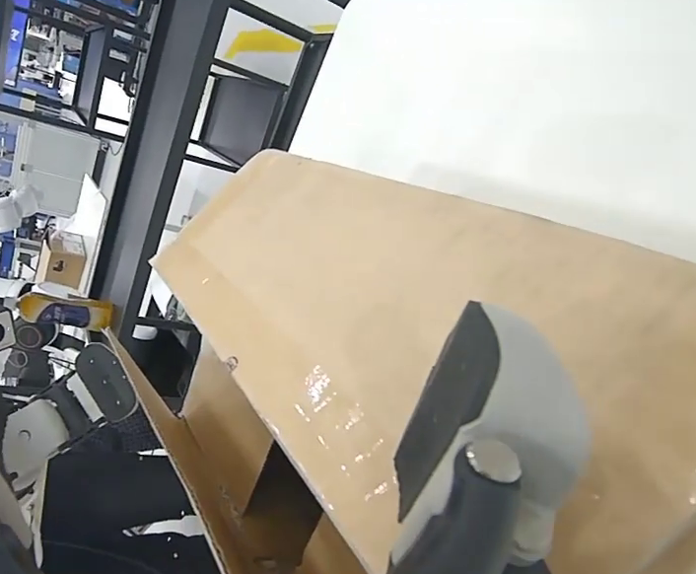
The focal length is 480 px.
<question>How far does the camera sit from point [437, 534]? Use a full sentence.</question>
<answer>In this image, the depth of point [437, 534] is roughly 71 mm.</answer>
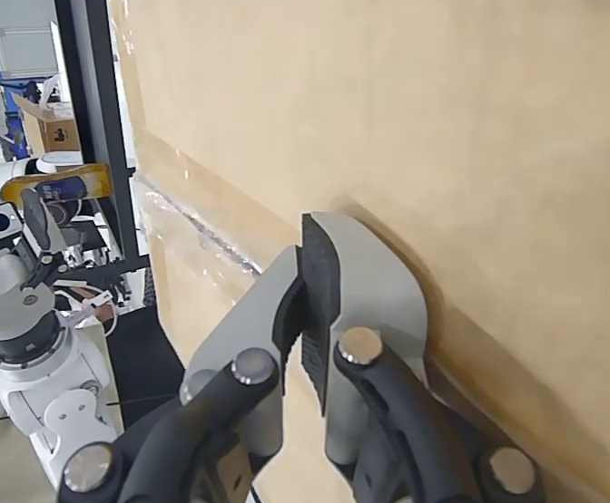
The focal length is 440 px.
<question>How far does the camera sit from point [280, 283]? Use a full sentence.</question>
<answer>In this image, the depth of point [280, 283] is roughly 106 mm.</answer>
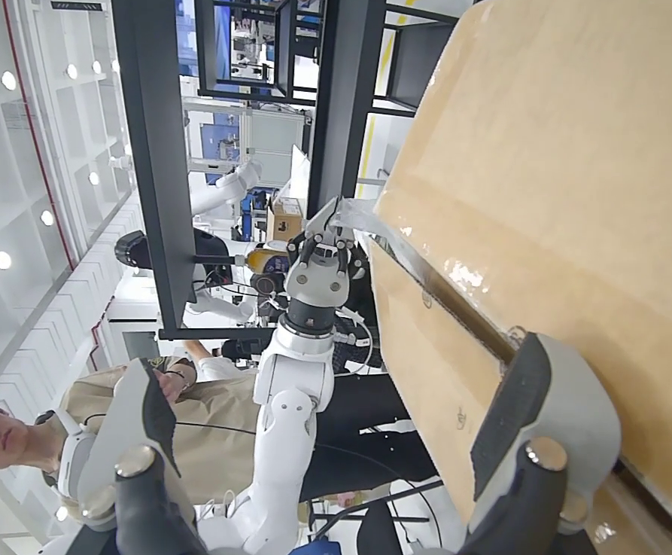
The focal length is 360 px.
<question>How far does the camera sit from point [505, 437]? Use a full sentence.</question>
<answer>In this image, the depth of point [505, 437] is roughly 76 mm.</answer>
